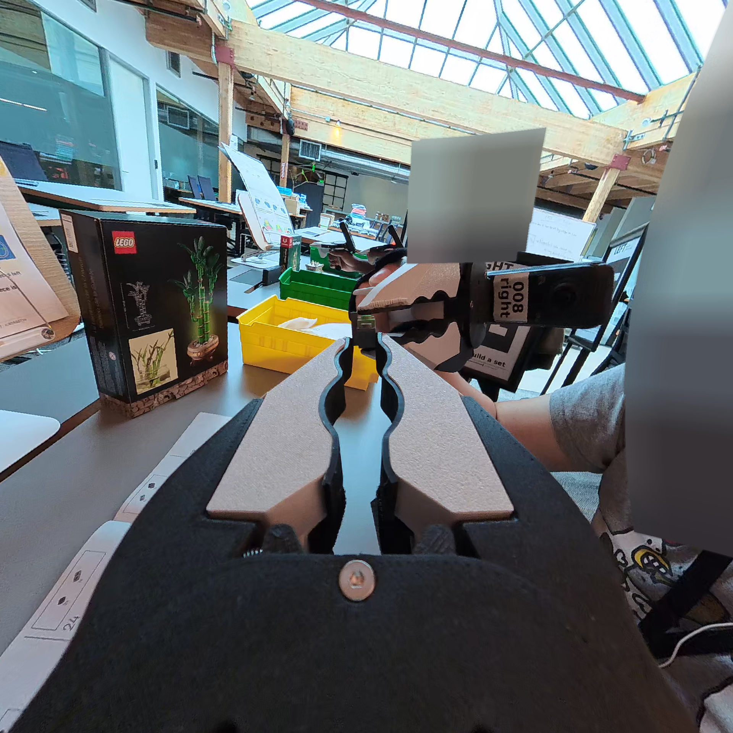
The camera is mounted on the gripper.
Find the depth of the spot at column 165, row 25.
approximately 486.7 centimeters
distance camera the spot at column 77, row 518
approximately 30.3 centimeters
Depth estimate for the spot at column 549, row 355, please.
approximately 127.4 centimeters
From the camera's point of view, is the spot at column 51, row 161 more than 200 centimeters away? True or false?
true
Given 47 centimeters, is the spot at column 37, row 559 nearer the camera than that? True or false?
true
